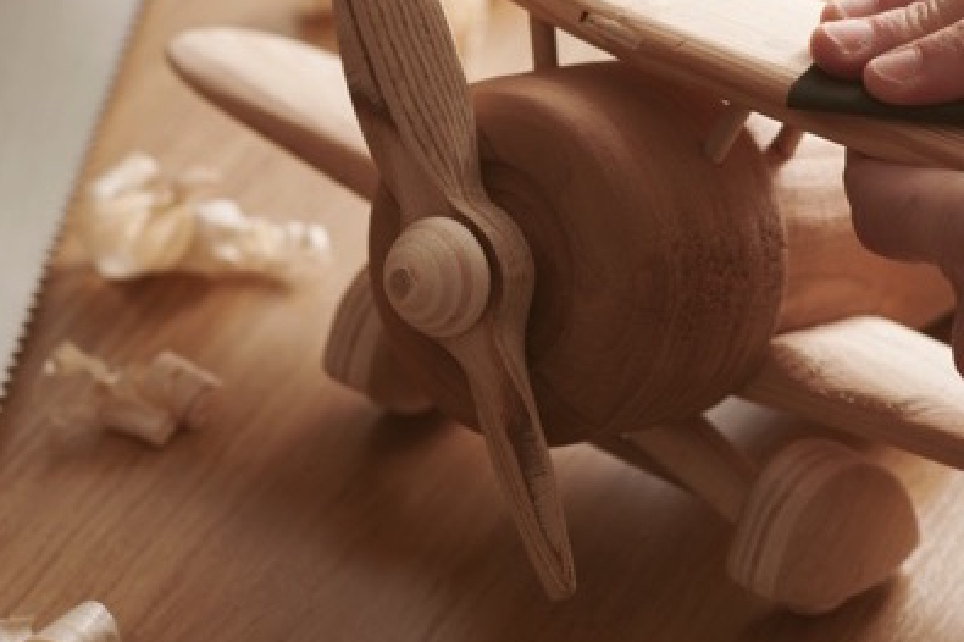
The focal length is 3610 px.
Prompt: How long is the wood shaving at pixel (186,228), measured along its longest visible side in mm? Return JSON.
Response: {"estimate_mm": 68}

Prompt: Which is further off, the wooden toy airplane at pixel (618,167) or the wood shaving at pixel (186,228)? Return JSON.
Response: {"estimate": "wood shaving"}

